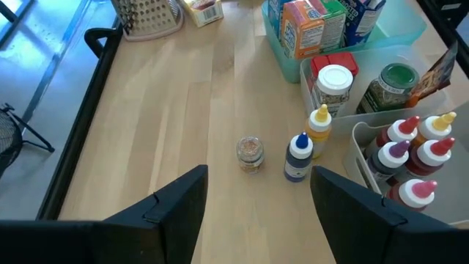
A vertical line sweeps across the photo from right to left. Which does it reach last, the tiny jar seen at (x=250, y=147) or the white-capped jar seen at (x=330, y=92)?

the tiny jar

Ranking the objects by how close they appear to the image's bottom edge, closest first, does the tiny jar seen at (x=250, y=147) rank above the white-capped jar seen at (x=330, y=92)?

yes

If some code reports x(the tiny jar seen at (x=250, y=147)) < x(the white-capped jar seen at (x=330, y=92)) for this photo, which way across the image, left or right, does its x-axis run?

right

